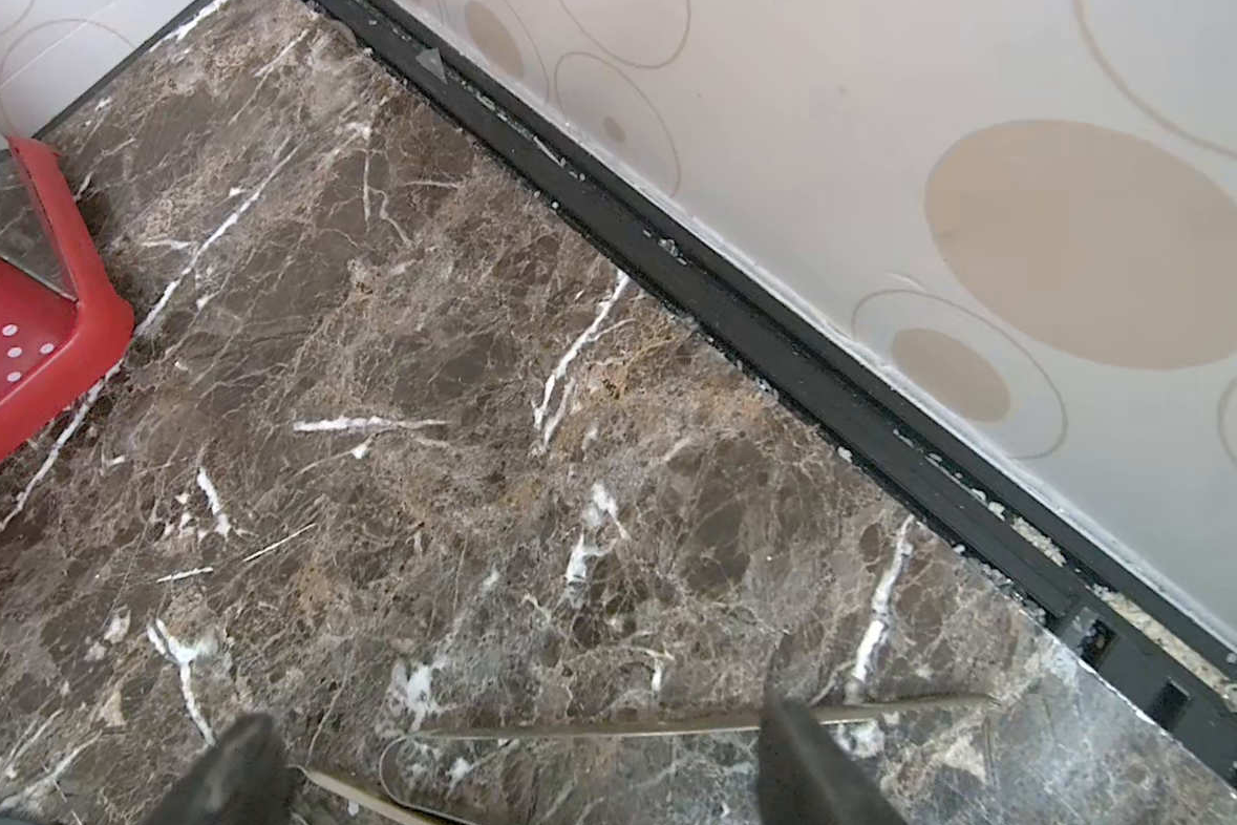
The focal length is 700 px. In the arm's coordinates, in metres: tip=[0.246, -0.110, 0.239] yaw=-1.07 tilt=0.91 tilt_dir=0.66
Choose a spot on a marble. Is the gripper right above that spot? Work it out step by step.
Marble: at (422, 491)
Spot straight below the gripper: (627, 712)
Gap right in the picture ≈ -0.096 m
Gap up in the picture ≈ 0.091 m
Picture right, in the arm's axes = (cos(yaw), sin(yaw)) = (cos(-1.07), sin(-1.07)) = (0.480, -0.877)
Picture up, in the arm's axes = (-sin(yaw), cos(yaw)) = (0.877, 0.480)
Move = gap right × picture right + gap up × picture up = -0.096 × (0.480, -0.877) + 0.091 × (0.877, 0.480) = (0.034, 0.128) m
Goal = tip + move = (0.246, -0.110) + (0.034, 0.128) = (0.280, 0.018) m
Distance to move = √(0.034² + 0.128²) = 0.132 m
Lined up (within 0.02 m)? 0.132 ≥ 0.02, so no
